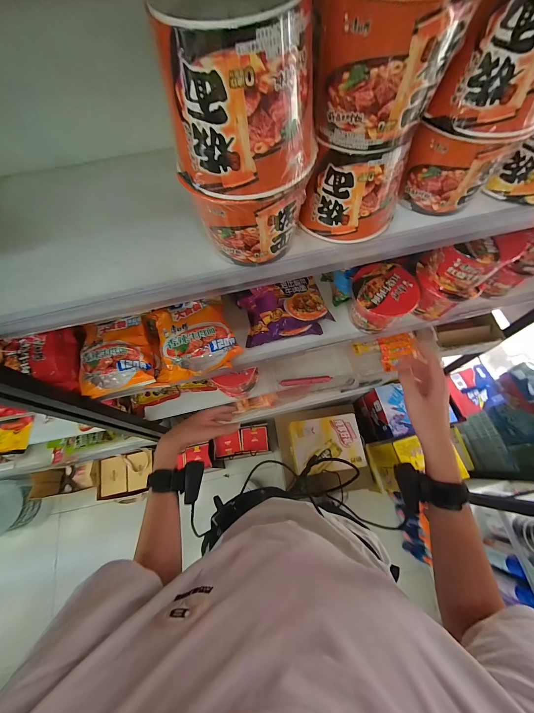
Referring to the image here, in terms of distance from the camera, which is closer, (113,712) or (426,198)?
(113,712)

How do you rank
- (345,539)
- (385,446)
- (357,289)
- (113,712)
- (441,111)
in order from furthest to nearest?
1. (385,446)
2. (357,289)
3. (345,539)
4. (441,111)
5. (113,712)

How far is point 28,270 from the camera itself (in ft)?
1.38

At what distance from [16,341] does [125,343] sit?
0.22 m

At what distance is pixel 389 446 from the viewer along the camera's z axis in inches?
39.47

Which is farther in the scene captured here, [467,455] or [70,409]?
[467,455]

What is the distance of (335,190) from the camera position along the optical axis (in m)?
0.33

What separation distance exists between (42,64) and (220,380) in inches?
27.37

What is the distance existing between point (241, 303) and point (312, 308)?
0.17m

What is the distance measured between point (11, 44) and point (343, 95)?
0.62m

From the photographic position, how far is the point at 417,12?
193mm

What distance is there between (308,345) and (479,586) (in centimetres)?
47.9

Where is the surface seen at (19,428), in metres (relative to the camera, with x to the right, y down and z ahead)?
(-0.845, 0.247, 0.940)

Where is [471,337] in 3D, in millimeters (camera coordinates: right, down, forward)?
(686, -64, 922)

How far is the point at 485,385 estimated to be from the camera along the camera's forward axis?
112.1cm

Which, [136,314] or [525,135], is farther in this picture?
[136,314]

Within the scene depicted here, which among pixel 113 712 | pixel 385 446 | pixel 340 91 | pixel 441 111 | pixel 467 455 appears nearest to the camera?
pixel 113 712

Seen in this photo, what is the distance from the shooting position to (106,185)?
2.162ft

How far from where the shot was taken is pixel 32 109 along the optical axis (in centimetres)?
50.9

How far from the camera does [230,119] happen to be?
0.694 ft

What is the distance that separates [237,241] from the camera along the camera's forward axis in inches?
12.62

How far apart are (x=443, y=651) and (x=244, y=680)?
18.1 centimetres

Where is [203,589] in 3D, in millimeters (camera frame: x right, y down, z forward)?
(-68, 249, 294)
